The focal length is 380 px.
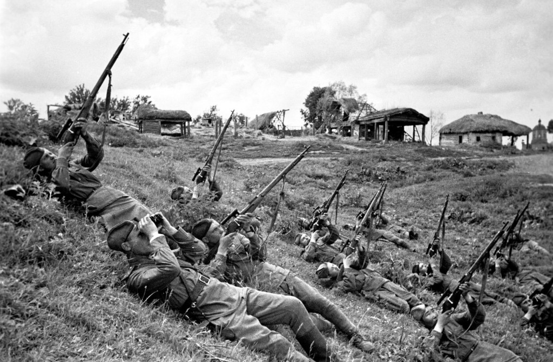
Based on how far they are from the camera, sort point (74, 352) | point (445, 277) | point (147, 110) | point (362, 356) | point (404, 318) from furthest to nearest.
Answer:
point (147, 110)
point (445, 277)
point (404, 318)
point (362, 356)
point (74, 352)

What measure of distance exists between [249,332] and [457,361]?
2997 millimetres

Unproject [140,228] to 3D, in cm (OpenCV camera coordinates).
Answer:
(-123, 43, 340)

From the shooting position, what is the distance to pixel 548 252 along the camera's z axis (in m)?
6.14

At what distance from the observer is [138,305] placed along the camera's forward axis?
321cm

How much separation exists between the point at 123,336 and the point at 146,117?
26.2 metres

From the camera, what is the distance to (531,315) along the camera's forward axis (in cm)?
618

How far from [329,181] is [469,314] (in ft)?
32.2

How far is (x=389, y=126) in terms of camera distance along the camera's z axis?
1160 inches

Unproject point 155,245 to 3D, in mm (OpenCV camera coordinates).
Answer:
(-1063, 568, 3297)

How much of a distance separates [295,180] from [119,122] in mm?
19277

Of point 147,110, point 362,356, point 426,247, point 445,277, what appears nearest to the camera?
point 362,356

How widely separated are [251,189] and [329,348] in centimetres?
702

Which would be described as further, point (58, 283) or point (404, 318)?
point (404, 318)

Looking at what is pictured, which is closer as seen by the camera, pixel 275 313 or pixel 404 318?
pixel 275 313

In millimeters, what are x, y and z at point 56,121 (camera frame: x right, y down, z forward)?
(-3260, -890, 5586)

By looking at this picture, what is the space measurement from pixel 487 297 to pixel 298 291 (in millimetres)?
4443

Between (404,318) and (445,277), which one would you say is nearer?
(404,318)

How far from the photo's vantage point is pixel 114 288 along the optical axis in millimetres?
3373

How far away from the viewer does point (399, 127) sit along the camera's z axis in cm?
2986

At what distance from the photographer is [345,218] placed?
11016 millimetres

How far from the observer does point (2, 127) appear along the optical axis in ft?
11.1

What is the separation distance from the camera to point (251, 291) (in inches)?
139
